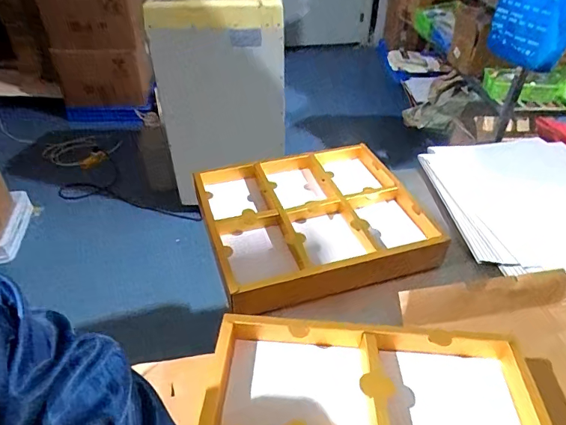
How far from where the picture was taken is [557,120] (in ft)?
7.114

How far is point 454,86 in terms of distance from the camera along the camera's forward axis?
2181mm

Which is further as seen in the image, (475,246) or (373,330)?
(475,246)

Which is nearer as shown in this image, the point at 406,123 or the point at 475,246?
the point at 475,246

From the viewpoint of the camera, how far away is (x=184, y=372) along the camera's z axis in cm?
58.6

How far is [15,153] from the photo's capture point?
2.177 metres

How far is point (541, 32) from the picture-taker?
157.9 cm

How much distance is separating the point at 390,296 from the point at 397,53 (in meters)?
2.176

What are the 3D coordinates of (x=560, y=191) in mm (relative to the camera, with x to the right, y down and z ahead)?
(715, -53, 1083)

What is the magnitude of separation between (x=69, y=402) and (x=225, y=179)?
719 millimetres

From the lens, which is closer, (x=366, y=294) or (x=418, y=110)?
(x=366, y=294)

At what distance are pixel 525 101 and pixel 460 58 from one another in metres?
0.437

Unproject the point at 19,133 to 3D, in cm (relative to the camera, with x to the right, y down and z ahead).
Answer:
(-138.2, -41.4, 220.1)

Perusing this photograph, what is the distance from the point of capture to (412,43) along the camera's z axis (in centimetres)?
262.6

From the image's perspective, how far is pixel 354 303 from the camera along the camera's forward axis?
85.9 centimetres

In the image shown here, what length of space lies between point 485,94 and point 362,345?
1.941 metres

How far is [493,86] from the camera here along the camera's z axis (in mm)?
1908

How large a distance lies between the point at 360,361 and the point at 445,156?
73.3 cm

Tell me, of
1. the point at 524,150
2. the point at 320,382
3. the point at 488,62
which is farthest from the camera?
the point at 488,62

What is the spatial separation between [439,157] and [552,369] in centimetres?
64.0

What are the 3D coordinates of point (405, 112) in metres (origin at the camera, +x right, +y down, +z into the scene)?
(0.686, -0.560, 2.355)

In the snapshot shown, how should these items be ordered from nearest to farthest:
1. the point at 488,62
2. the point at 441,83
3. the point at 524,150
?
the point at 524,150
the point at 488,62
the point at 441,83

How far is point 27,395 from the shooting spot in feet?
0.915
